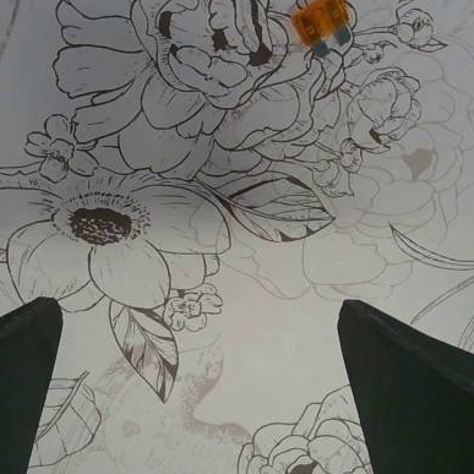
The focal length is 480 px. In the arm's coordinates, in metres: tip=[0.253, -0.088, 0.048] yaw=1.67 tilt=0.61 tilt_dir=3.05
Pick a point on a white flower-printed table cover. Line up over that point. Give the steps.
White flower-printed table cover: pixel (112, 135)
Spot straight below the gripper: (173, 264)
Gap right in the picture ~ -0.022 m
Gap up in the picture ~ 0.051 m
Picture right, in the arm's axes = (cos(yaw), sin(yaw)) = (cos(1.67), sin(1.67)) = (-0.099, 0.995)
Picture up, in the arm's axes = (-sin(yaw), cos(yaw)) = (-0.995, -0.099)
Move = gap right * picture right + gap up * picture up = -0.022 * (-0.099, 0.995) + 0.051 * (-0.995, -0.099) = (-0.049, -0.027) m
New position = tip + move = (0.253, -0.088) + (-0.049, -0.027) = (0.204, -0.115) m
Distance to move = sqrt((-0.049)**2 + (-0.027)**2) = 0.056 m
Lined up before moving (within 0.02 m)? 0.056 >= 0.02, so no
